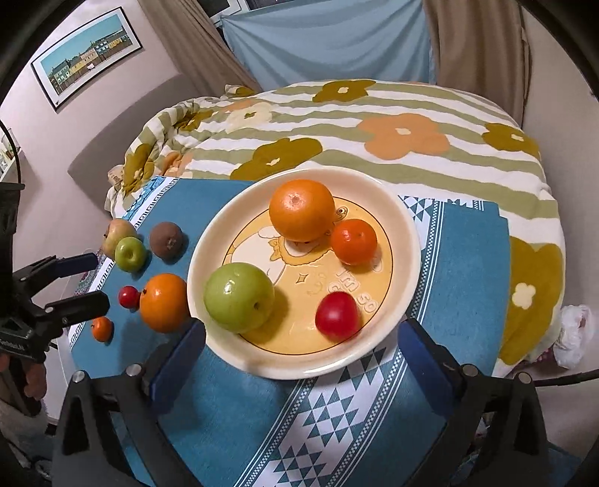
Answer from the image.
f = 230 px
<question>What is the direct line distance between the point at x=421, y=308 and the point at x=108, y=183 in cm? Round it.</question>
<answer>About 154 centimetres.</answer>
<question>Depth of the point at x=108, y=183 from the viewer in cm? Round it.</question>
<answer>It's about 96 centimetres away.</answer>
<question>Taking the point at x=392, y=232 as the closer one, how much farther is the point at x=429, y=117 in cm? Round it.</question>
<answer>By about 39 centimetres.</answer>
